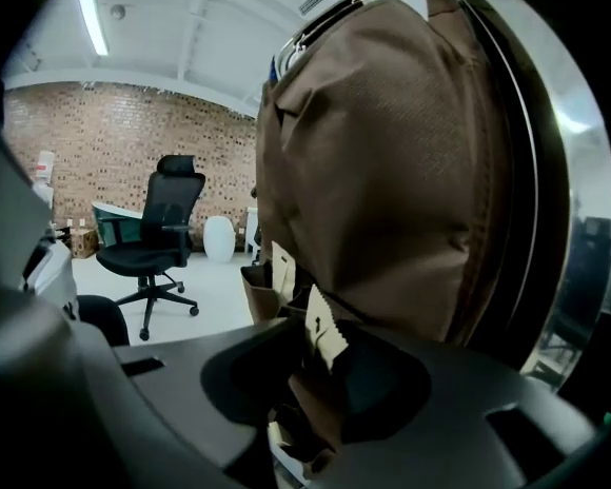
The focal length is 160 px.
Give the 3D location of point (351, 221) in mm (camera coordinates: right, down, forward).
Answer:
(22, -11, 74)

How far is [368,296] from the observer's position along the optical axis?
0.276 feet

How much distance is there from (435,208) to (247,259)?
2.662 metres

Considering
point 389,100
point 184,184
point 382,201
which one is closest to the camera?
point 389,100

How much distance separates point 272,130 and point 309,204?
7.2cm

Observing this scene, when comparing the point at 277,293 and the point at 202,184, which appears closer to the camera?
the point at 277,293

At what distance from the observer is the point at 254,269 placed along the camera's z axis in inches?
8.56

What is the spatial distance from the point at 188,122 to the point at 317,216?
122.72 inches

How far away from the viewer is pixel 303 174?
83mm

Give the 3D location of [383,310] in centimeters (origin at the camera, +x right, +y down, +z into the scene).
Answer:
(4.2, 3.6, 7.8)

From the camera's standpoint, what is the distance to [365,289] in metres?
0.084

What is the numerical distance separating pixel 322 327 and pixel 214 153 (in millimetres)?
2988

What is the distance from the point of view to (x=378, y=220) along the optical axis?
0.064m

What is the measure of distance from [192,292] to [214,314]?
413 mm

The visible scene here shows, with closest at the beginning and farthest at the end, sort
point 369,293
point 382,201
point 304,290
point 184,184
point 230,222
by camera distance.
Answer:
1. point 382,201
2. point 369,293
3. point 304,290
4. point 184,184
5. point 230,222

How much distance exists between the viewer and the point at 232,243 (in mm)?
2291

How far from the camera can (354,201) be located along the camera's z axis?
6.8cm

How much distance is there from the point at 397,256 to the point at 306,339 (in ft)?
0.283

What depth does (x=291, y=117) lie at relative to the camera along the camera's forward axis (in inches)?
3.09

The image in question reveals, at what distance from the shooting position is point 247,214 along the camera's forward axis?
2.818m

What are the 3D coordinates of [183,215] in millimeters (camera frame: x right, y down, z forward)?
(-914, -208, 1037)

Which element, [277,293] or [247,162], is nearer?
[277,293]

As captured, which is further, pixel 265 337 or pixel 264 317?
pixel 264 317
